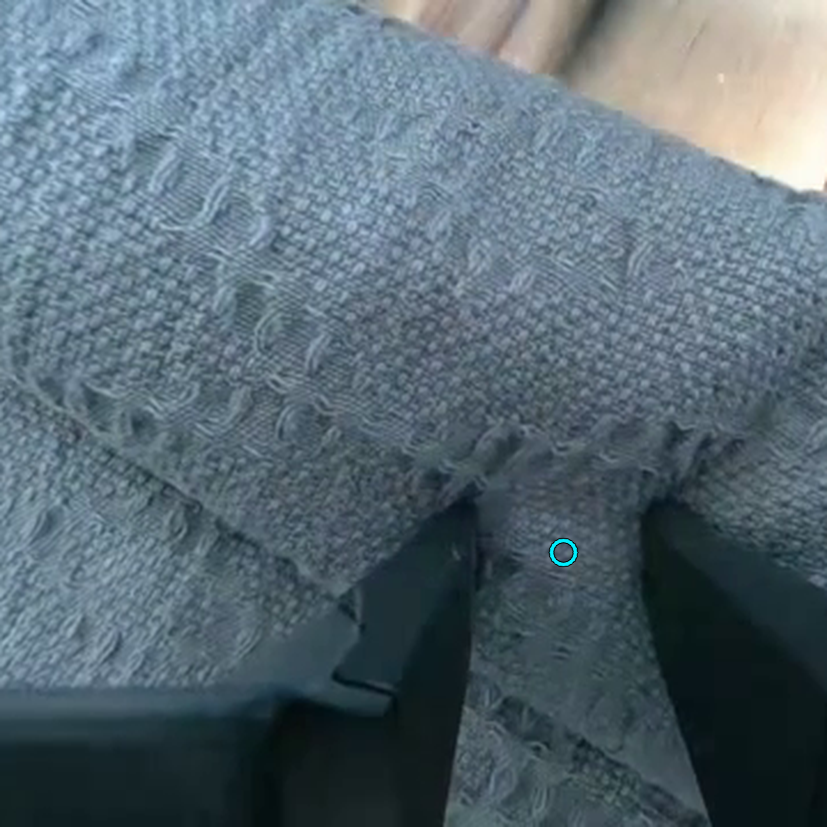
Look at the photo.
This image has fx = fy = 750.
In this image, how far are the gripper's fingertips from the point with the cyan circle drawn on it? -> 0.6 cm.
